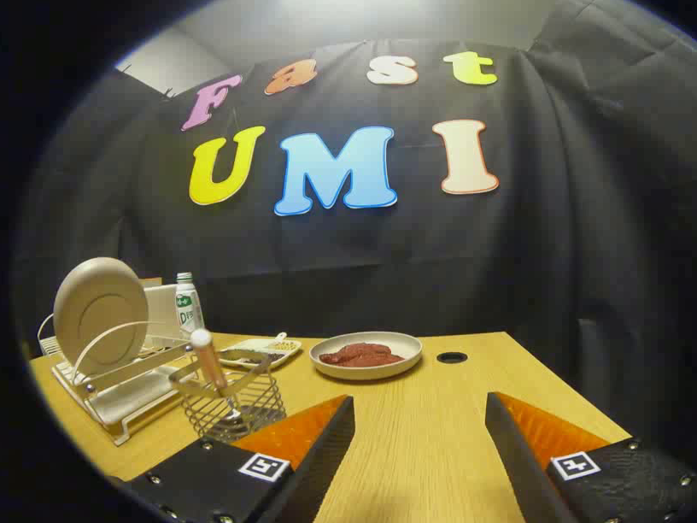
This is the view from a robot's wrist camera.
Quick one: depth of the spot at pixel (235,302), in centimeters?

That's 79.7 centimeters.

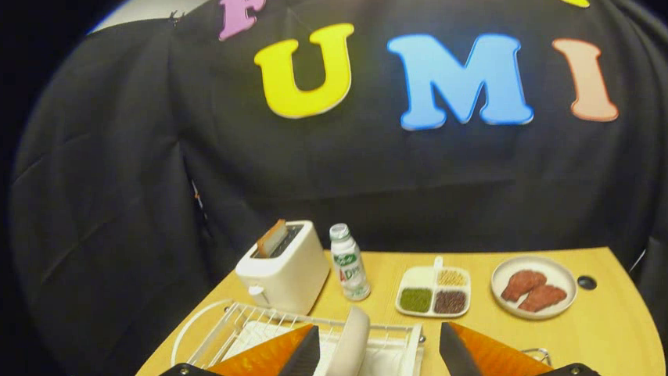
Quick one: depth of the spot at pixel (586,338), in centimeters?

That's 19.8 centimeters.

